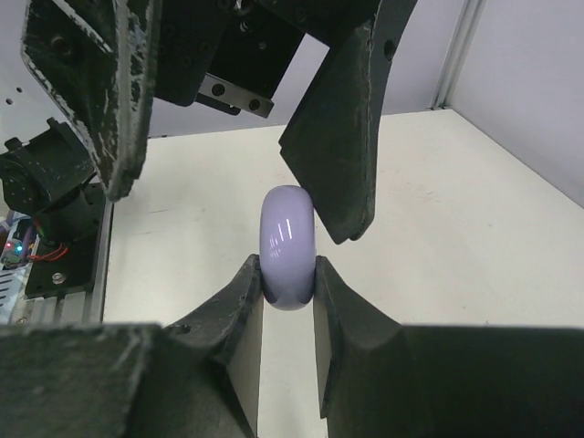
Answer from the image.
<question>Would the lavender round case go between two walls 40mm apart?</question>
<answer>yes</answer>
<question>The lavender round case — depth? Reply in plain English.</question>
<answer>Roughly 126mm.</answer>
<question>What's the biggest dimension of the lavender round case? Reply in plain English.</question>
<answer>It's 47mm long.</answer>
